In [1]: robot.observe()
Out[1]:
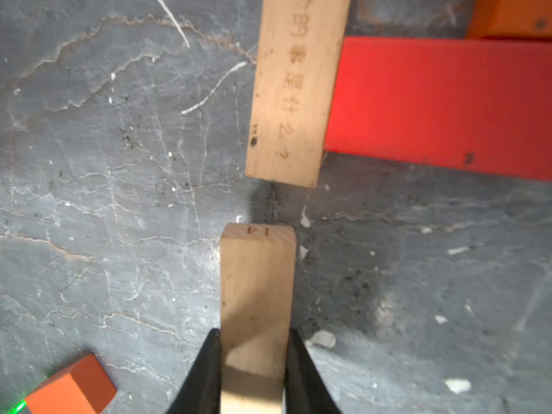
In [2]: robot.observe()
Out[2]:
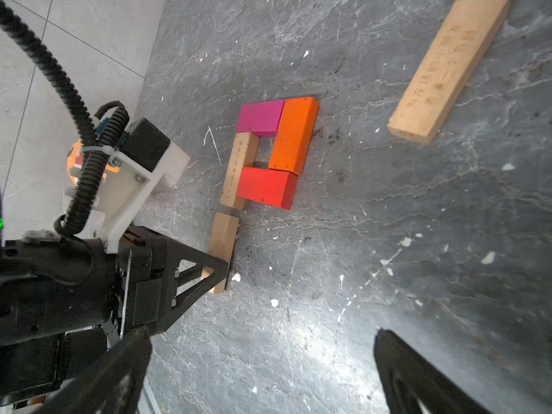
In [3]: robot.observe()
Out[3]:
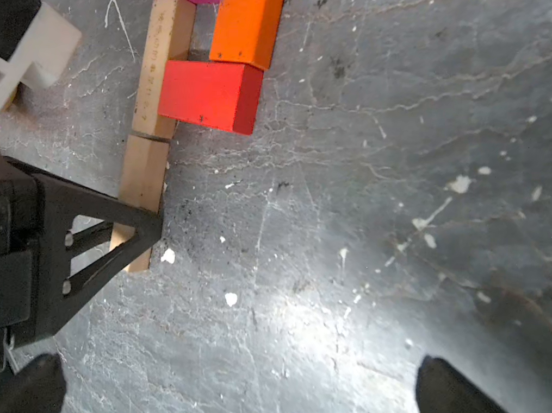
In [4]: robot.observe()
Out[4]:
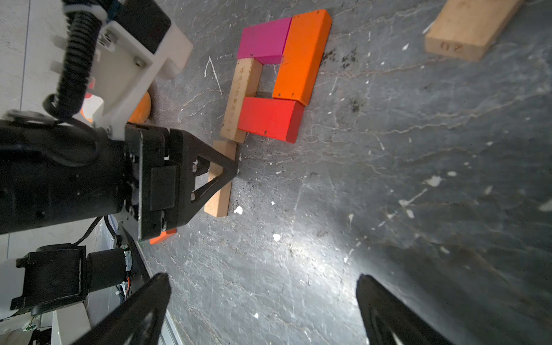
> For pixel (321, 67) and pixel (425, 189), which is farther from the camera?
pixel (321, 67)
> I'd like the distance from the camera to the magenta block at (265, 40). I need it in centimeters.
17.5 centimetres
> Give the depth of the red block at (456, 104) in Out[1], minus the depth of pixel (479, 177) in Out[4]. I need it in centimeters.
-2.6 centimetres
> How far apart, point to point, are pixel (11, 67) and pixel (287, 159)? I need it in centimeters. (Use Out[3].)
12.2 centimetres
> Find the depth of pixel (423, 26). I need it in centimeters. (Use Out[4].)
11.2 centimetres
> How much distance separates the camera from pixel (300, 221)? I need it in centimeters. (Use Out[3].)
16.4 centimetres
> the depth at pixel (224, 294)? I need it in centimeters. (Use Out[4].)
21.1 centimetres
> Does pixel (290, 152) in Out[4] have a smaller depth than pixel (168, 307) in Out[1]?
no
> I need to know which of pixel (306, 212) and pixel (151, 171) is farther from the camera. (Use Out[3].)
pixel (151, 171)
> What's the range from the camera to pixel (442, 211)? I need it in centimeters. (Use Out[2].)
14.3 centimetres
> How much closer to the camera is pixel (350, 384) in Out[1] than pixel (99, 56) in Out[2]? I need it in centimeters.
40.1 centimetres
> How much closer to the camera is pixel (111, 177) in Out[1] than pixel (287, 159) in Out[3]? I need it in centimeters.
5.8 centimetres
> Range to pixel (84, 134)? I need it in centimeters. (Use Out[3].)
28.4 centimetres
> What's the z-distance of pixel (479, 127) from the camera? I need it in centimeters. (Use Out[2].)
13.8 centimetres
